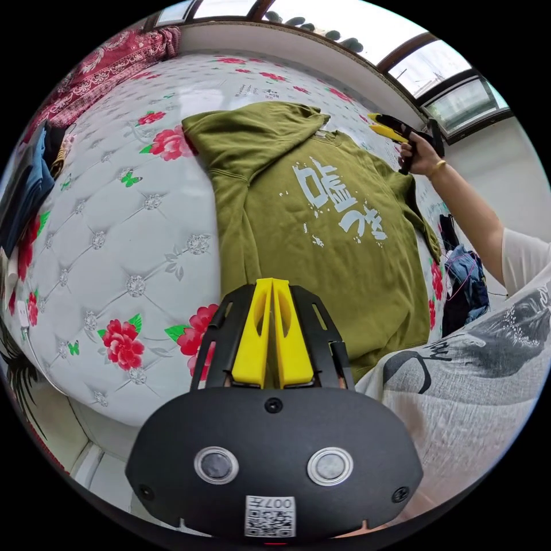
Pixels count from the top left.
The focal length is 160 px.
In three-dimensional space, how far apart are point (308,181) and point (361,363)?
Approximately 37.0 centimeters.

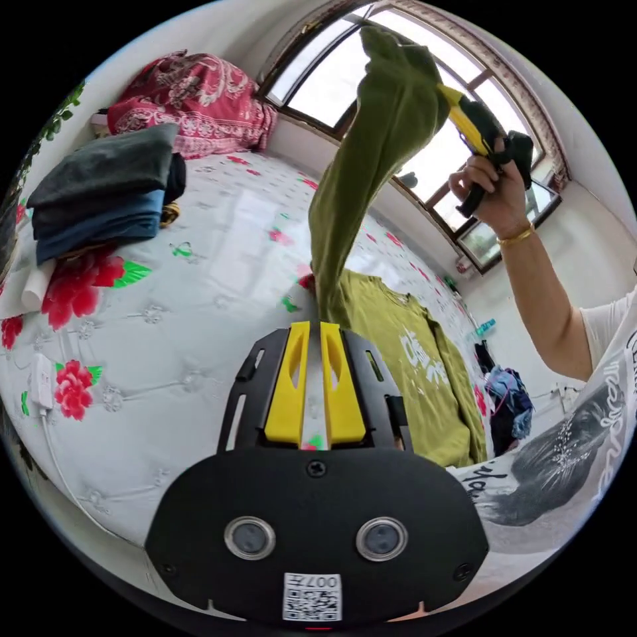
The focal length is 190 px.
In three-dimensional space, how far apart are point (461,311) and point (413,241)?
Approximately 86.5 centimeters.

